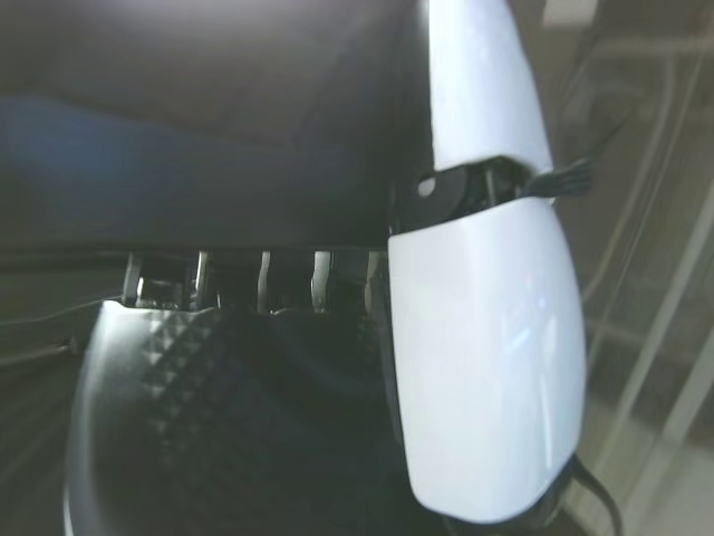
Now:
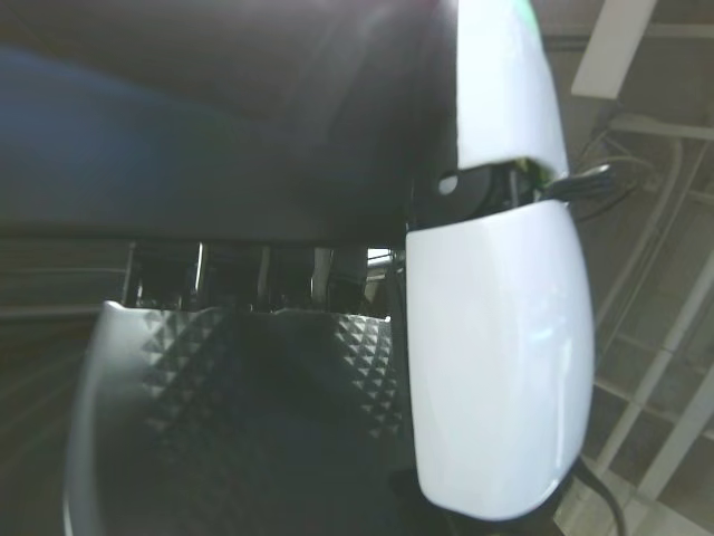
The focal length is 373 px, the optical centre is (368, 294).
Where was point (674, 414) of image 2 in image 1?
[692, 352]
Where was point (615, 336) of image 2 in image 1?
[624, 278]
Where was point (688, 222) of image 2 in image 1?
[690, 147]
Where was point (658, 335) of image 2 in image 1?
[669, 271]
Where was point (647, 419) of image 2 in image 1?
[663, 361]
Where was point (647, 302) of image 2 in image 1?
[654, 238]
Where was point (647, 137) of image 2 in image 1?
[635, 60]
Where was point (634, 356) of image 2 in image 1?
[645, 297]
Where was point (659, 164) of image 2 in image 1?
[652, 88]
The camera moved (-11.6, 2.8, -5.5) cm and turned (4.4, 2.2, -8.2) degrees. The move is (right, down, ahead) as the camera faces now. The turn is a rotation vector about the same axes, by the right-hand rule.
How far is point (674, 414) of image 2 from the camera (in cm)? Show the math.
Same point in image 1: (692, 352)
Lens distortion: too large to triangulate
Depth: about 198.6 cm
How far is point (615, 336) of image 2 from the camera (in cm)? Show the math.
Same point in image 1: (624, 278)
Lens distortion: small
Corrected for the turn = (624, 278) rotated by (-4.4, -2.2, 8.2) degrees = (602, 341)
Disparity in x = 602 - 615 = -13 px
Pixels from centre = 602 - 368 = 234 px
Depth = (focal length * move right - pixels from centre * move ahead) / disparity = (373 * (-11.6) - 234 * (-5.5)) / (-13) = (-4326.8 - (-1287)) / (-13) = -3039.8 / (-13) = 233.8 cm
